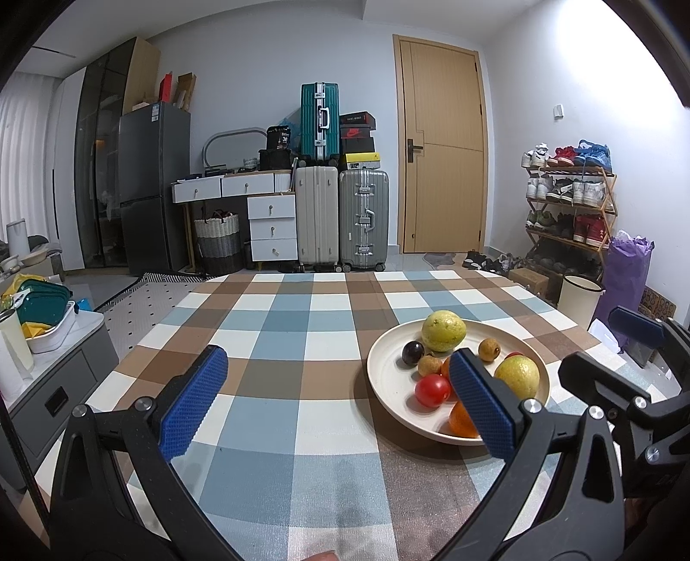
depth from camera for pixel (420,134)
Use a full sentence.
Measured from the camera, pixel (420,134) is 226.6 centimeters away.
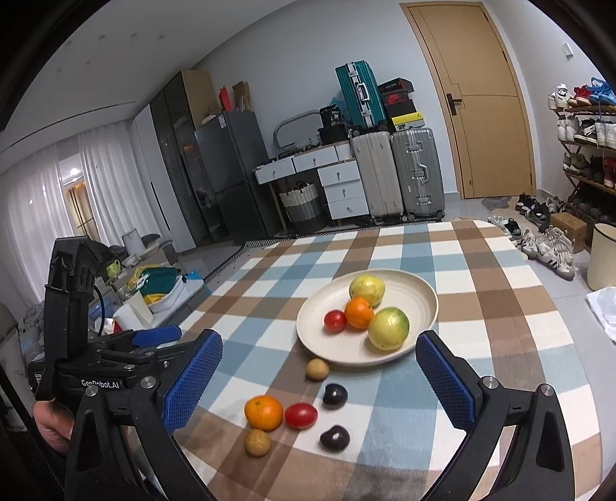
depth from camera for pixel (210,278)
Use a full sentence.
Measured from the camera, pixel (210,278) is 212.8 centimeters away.
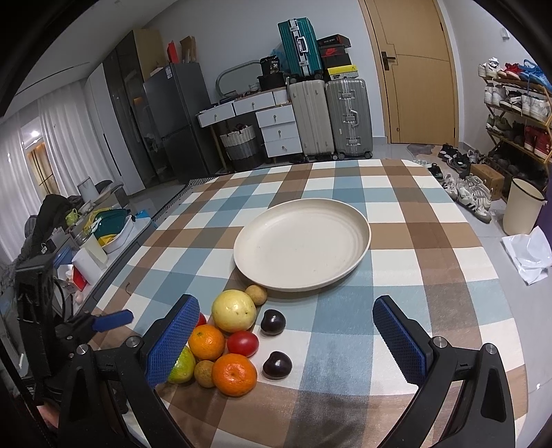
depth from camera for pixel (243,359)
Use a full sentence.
Measured from the camera, pixel (243,359) is 17.7 centimeters away.
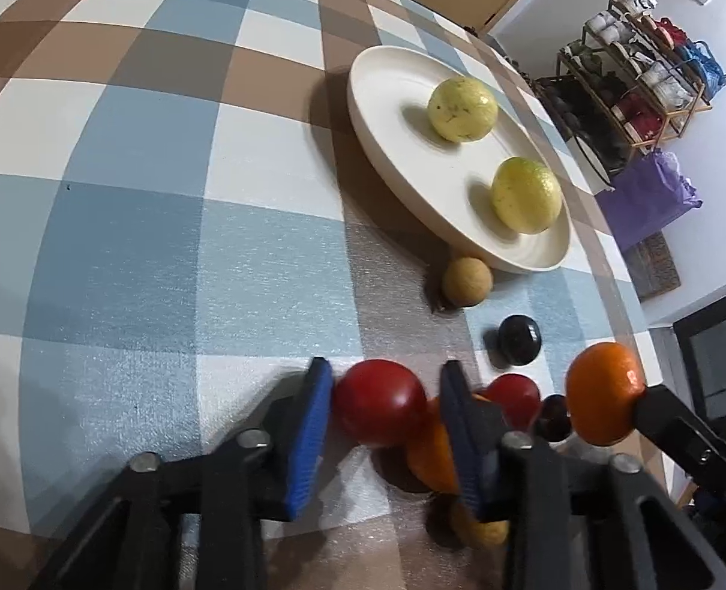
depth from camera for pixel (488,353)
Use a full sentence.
Measured from the camera, pixel (488,353) is 20.9 centimeters away.
